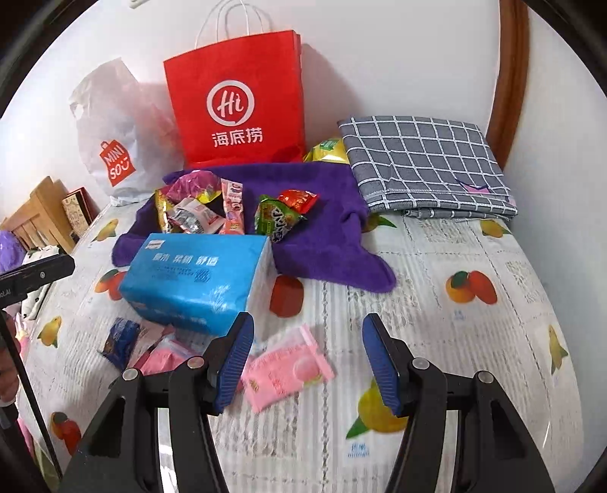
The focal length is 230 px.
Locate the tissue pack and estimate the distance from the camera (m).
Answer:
(197, 280), 0.181 m

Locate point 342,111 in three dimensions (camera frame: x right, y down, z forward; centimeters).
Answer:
(7.0, -30.0, 40.7)

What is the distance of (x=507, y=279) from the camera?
0.232 m

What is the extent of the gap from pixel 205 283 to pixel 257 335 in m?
0.064

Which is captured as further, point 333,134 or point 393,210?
point 333,134

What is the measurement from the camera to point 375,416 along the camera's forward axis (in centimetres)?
15.2

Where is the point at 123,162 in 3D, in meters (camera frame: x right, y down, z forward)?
(-0.366, -0.189, 0.326)

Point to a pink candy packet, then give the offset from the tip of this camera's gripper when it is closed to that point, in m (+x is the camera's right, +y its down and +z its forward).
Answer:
(285,372), offset (-0.021, 0.060, 0.051)

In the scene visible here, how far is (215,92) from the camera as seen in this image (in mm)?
285

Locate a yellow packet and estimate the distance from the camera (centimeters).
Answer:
(327, 150), 38.4 centimeters

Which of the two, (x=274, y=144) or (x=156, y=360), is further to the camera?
(x=274, y=144)

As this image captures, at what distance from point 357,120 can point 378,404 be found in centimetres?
44.9

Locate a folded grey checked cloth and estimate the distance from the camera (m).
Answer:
(421, 162), 0.356 m

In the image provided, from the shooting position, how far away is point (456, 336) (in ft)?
0.630

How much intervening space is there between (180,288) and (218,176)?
28.3 centimetres

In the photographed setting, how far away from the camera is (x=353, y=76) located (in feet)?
1.143

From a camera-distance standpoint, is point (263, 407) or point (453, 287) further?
point (453, 287)

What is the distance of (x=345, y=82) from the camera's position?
0.361 meters

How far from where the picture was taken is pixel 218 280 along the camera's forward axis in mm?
181

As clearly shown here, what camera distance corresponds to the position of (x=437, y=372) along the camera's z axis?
66mm

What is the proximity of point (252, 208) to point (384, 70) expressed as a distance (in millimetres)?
376
